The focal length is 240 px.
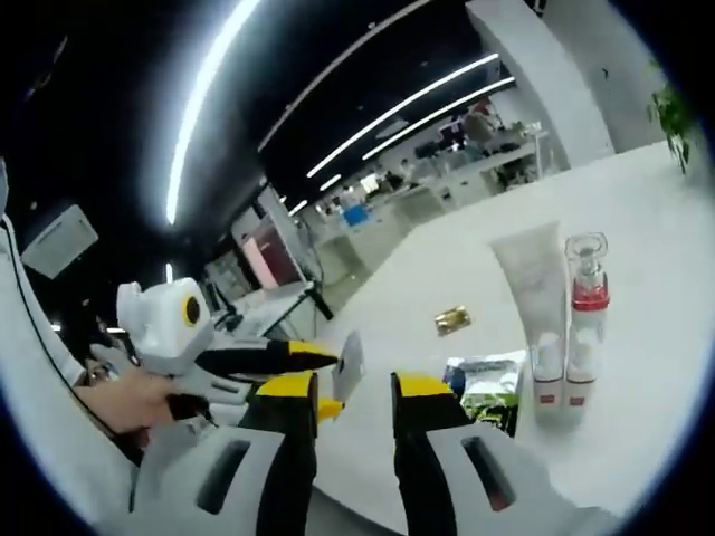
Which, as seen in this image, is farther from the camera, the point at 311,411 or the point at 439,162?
the point at 439,162

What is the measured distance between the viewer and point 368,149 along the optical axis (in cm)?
457.3

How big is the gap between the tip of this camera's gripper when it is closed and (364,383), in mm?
299

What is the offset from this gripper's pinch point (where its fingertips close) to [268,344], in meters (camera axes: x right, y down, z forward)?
(-0.093, 0.017, 0.082)

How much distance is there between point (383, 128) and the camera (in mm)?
4245

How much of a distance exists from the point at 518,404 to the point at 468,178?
7.725ft

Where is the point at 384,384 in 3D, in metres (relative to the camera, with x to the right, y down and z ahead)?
(0.051, 0.191, 0.356)

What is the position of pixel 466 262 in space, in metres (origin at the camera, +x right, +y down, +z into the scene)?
(0.294, -0.016, 0.569)

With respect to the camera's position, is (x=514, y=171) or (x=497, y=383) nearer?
(x=497, y=383)

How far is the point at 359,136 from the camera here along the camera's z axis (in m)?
4.311

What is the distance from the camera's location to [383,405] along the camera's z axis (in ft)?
1.024

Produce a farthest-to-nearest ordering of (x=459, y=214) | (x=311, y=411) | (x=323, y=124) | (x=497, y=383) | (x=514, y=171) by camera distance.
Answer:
(x=323, y=124), (x=514, y=171), (x=459, y=214), (x=497, y=383), (x=311, y=411)

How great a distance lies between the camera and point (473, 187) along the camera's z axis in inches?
80.22

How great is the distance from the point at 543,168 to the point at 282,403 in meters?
1.927

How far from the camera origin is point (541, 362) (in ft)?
0.415

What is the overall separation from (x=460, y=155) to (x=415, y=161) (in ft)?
3.527

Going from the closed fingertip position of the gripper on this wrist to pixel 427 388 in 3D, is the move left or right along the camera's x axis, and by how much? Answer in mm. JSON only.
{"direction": "right", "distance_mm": 19}

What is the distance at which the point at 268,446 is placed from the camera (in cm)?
5.0

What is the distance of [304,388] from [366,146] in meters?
5.181

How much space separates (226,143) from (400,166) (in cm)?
465.0

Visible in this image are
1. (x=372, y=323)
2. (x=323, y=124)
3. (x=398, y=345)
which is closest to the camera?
(x=398, y=345)

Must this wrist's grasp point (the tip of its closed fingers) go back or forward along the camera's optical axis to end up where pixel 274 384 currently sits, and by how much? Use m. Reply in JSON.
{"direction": "back", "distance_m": 0.036}

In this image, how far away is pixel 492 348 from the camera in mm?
288

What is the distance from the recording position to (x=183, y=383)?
0.441ft

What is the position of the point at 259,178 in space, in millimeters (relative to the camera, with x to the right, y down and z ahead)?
(-230, -223, 516)

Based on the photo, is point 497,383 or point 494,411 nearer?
point 494,411

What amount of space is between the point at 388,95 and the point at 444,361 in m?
4.582
